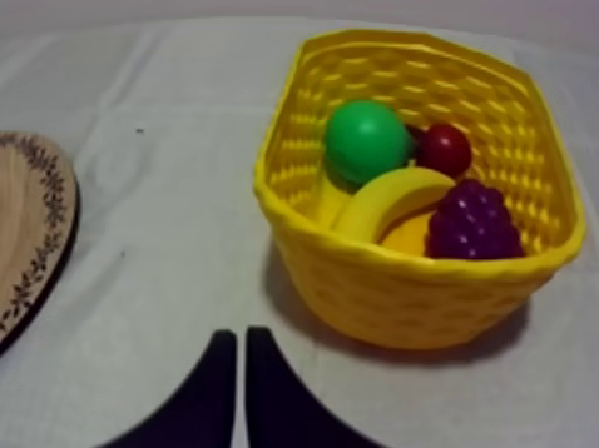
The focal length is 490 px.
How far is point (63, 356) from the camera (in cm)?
29.1
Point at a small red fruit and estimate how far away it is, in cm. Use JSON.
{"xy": [442, 145], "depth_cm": 34.8}
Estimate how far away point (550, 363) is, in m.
0.264
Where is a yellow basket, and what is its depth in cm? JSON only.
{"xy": [401, 299], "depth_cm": 22.4}
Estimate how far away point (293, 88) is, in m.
0.306
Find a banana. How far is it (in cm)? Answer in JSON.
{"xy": [407, 188], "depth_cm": 32.9}
